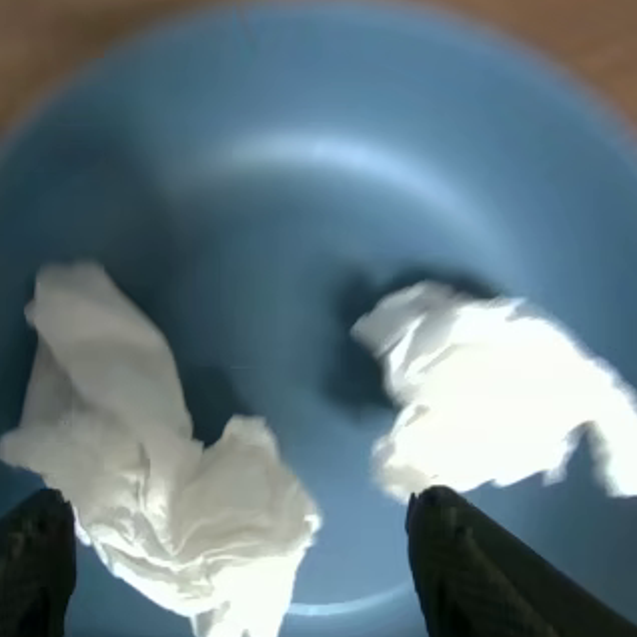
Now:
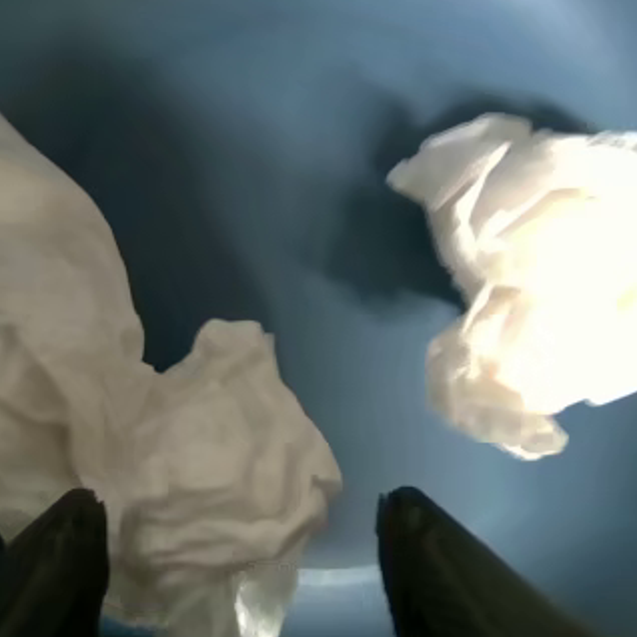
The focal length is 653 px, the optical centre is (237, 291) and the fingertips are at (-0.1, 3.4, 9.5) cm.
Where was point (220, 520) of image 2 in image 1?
[246, 546]
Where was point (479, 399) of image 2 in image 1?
[403, 480]
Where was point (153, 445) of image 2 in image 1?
[202, 495]
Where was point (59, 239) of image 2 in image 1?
[142, 361]
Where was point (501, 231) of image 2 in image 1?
[421, 369]
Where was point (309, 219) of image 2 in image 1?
[298, 352]
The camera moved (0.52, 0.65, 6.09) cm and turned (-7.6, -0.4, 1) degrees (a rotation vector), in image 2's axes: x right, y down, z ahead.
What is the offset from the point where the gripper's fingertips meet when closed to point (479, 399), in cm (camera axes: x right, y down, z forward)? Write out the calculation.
Match in image 1: (403, 480)
Lens distortion: small
Without the rotation = (403, 480) rotated by (7.6, 0.4, -1) degrees = (406, 386)
Disparity in x = 406 − 479 = -73 px
Pixels from centre = 406 − 237 = 169 px
Depth = (focal length × move right − pixels from centre × move ahead) ÷ disparity = (653 × 0.52 − 169 × 6.09) ÷ (-73) = (339.56 − 1029.21) ÷ (-73) = -689.65 ÷ (-73) = 9.4 cm
Right of the camera = (x − centre x) × depth ÷ focal length = (479 − 237) × 9.4 ÷ 653 = 3.5 cm
Down from the camera = (y − centre y) × depth ÷ focal length = (399 − 291) × 9.4 ÷ 653 = 1.6 cm
Offset = (right, down, depth) − fingertips = (3.5, 1.6, 9.4) − (-0.1, 3.4, 9.5) = (3.6, -1.8, -0.1) cm
Between the fingers? maybe
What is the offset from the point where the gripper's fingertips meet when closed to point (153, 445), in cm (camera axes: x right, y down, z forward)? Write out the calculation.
Match in image 1: (202, 495)
Lens distortion: small
Without the rotation = (202, 495) rotated by (7.6, 0.4, -1) degrees = (210, 404)
Disparity in x = 210 − 153 = 57 px
Pixels from centre = 210 − 237 = -27 px
Depth = (focal length × move right − pixels from centre × move ahead) ÷ disparity = (653 × 0.52 − (-27) × 6.09) ÷ 57 = (339.56 − (-164.43)) ÷ 57 = 503.99 ÷ 57 = 8.8 cm
Right of the camera = (x − centre x) × depth ÷ focal length = (153 − 237) × 8.8 ÷ 653 = -1.1 cm
Down from the camera = (y − centre y) × depth ÷ focal length = (445 − 291) × 8.8 ÷ 653 = 2.1 cm
Offset = (right, down, depth) − fingertips = (-1.1, 2.1, 8.8) − (-0.1, 3.4, 9.5) = (-1.0, -1.3, -0.7) cm
Between the fingers? maybe
